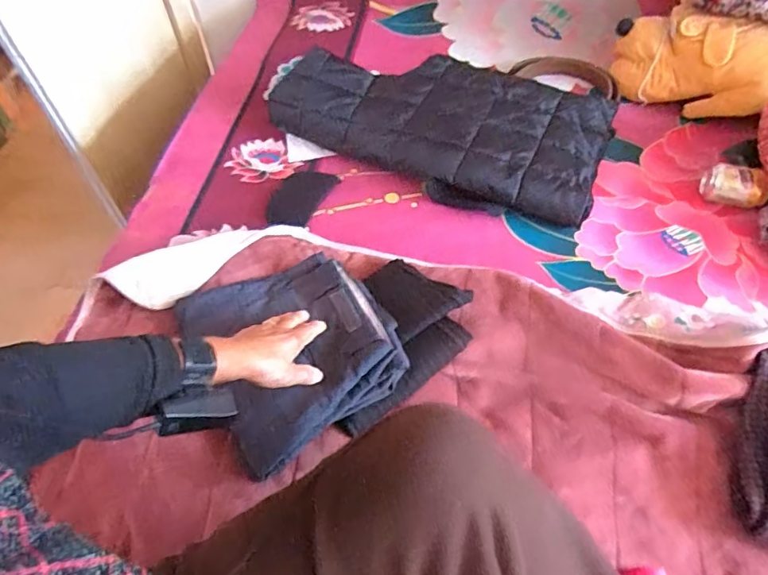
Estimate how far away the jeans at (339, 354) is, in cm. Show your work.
Edge pixels: (193, 292), (277, 472)
Physical span ≈ 26.3 cm
Span in pixels = √((277 - 193)² + (472 - 292)²) = 199 px
Focal length ≈ 520 px
Depth = focal length × physical span / span in pixels = 520 × 26.3 / 199 = 68.7 cm
